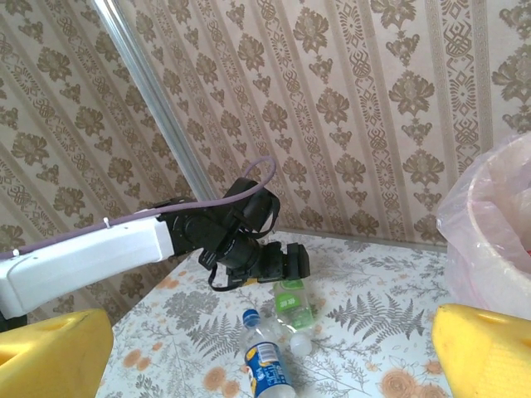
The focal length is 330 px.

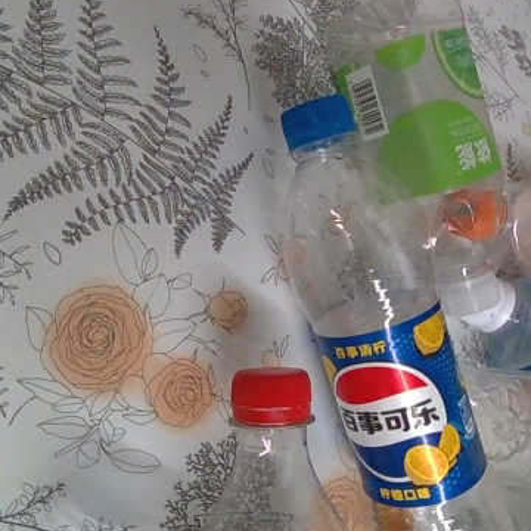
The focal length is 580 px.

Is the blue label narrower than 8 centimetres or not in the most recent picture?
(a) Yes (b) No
a
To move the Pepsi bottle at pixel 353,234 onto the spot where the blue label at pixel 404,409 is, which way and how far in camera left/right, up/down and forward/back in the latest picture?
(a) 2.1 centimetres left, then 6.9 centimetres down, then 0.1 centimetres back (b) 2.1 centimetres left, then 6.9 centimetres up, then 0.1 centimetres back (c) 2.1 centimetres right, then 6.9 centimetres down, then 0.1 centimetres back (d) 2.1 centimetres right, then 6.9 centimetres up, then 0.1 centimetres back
c
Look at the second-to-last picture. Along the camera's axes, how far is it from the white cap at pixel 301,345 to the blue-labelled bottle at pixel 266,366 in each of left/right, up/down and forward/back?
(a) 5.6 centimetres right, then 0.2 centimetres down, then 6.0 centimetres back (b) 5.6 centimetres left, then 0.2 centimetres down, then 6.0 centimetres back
b
